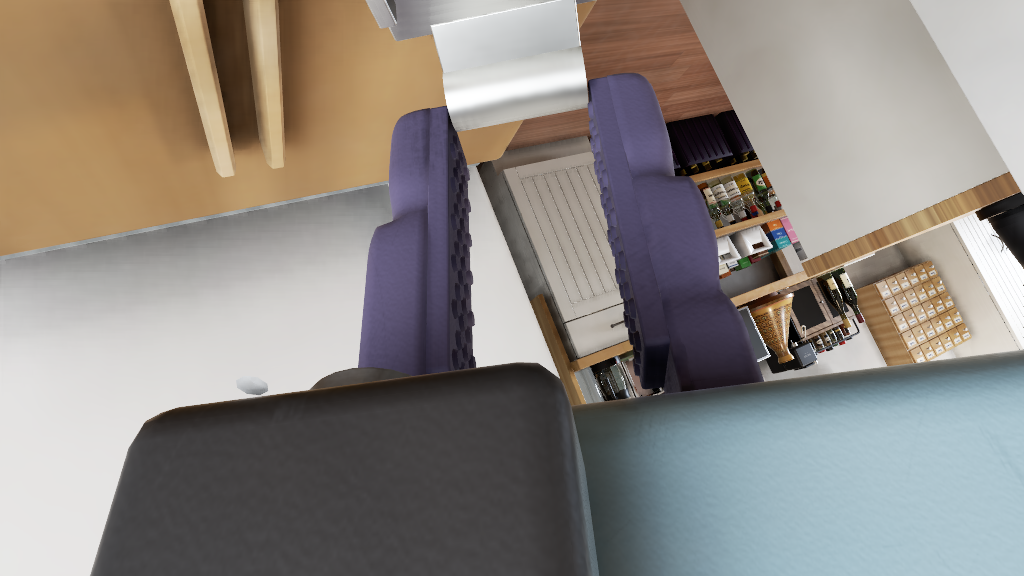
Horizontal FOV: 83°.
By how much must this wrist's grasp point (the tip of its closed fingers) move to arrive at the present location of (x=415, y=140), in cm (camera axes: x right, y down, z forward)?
(-0.7, 0.4, -1.1)

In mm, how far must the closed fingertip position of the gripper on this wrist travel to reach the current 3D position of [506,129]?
106

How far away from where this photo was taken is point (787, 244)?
2695 mm

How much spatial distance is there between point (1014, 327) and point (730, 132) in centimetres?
200.7

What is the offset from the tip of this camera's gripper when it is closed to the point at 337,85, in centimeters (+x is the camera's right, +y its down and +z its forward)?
(-3.6, -2.4, 3.9)

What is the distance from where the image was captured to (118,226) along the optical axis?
18.0 centimetres

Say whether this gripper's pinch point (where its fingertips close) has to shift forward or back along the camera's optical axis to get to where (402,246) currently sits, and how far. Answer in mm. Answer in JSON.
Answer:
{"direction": "back", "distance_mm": 25}

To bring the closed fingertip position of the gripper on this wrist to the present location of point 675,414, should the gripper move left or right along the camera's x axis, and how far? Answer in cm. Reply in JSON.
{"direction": "right", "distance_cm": 2.6}

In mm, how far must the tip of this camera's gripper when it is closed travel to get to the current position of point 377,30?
46

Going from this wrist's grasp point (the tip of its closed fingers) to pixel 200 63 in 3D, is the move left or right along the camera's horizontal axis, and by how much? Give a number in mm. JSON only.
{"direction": "left", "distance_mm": 52}

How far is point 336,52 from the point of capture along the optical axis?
5.57 inches

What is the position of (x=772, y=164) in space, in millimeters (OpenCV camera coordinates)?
(629, -298, 1399)

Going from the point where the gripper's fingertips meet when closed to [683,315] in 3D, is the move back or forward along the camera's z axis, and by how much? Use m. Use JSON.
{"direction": "back", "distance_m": 0.039}

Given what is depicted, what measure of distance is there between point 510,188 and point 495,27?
212.8 cm

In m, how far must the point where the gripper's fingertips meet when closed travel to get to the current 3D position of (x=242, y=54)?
0.058

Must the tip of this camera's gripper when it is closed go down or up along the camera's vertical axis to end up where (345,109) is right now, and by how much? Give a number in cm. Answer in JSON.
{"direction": "up", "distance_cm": 2.1}

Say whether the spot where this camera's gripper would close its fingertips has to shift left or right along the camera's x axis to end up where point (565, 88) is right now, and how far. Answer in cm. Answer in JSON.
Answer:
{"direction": "right", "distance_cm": 1.9}

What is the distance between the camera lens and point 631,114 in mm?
98

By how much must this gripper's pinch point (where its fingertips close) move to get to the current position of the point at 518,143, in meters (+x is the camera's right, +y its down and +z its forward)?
(0.036, -0.542, 2.180)

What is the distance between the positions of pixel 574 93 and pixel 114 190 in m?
0.135
